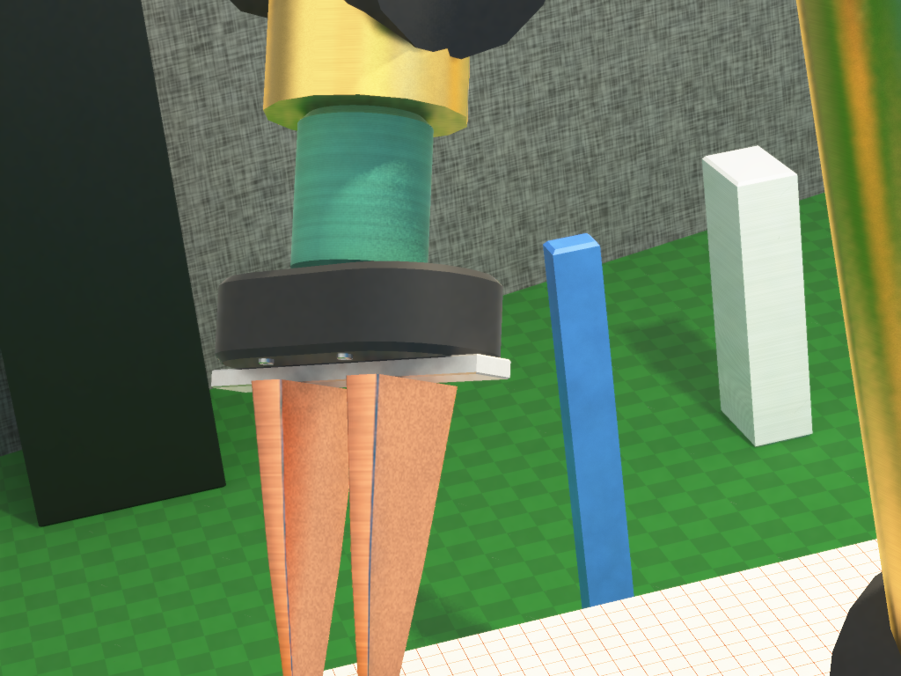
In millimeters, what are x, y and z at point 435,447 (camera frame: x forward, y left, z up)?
(691, 5, -34)

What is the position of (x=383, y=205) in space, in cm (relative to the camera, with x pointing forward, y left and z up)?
(68.9, 2.1, 4.1)

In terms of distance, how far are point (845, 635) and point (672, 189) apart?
2818mm

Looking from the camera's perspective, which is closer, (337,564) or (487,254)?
(337,564)

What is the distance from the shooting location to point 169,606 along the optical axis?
2.793m

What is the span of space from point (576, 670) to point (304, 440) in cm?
51.3

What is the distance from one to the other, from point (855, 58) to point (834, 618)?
1.660 ft

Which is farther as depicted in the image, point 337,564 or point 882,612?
point 882,612

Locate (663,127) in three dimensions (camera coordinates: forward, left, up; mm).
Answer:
(3666, -352, 347)

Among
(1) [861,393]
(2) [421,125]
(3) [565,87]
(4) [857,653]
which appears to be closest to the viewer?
(2) [421,125]

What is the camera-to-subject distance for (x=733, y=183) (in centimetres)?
286.8

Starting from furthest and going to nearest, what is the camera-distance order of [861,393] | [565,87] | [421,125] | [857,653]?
[565,87] → [857,653] → [861,393] → [421,125]

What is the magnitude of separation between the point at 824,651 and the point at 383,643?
0.544 m

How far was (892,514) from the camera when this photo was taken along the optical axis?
864 mm

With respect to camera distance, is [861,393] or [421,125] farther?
[861,393]

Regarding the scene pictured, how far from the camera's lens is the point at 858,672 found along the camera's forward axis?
0.919 metres

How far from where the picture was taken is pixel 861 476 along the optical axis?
2.895m

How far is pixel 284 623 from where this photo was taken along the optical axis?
2.285 ft

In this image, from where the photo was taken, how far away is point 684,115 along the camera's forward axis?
368.0 centimetres

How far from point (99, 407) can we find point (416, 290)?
7.805 ft

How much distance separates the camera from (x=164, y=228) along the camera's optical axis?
2927 mm

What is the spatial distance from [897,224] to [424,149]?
19.0 cm

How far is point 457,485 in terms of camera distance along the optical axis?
300.8 cm
